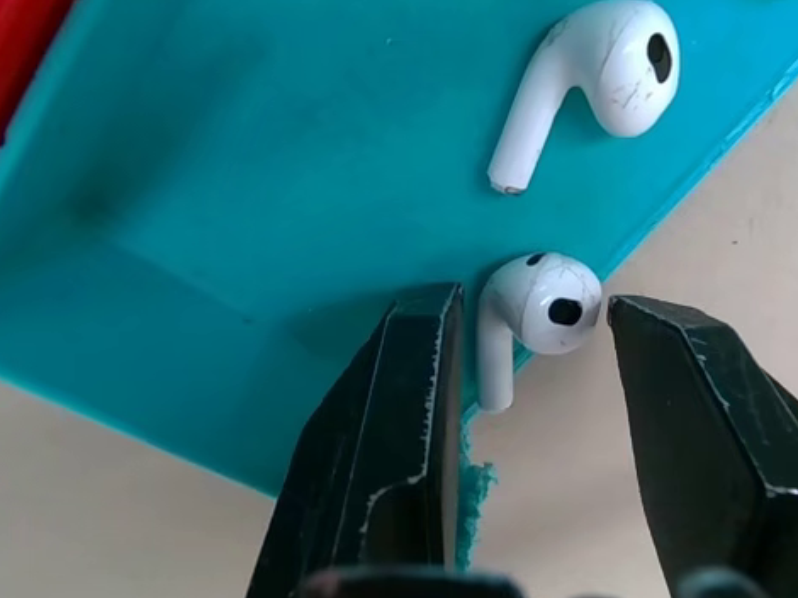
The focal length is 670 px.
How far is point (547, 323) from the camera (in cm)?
9.0
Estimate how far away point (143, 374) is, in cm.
8.4
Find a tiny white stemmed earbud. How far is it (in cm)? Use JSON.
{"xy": [540, 301], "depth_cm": 8.9}
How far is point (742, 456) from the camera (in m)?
0.06
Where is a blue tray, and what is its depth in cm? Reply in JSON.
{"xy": [257, 123], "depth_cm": 8.5}
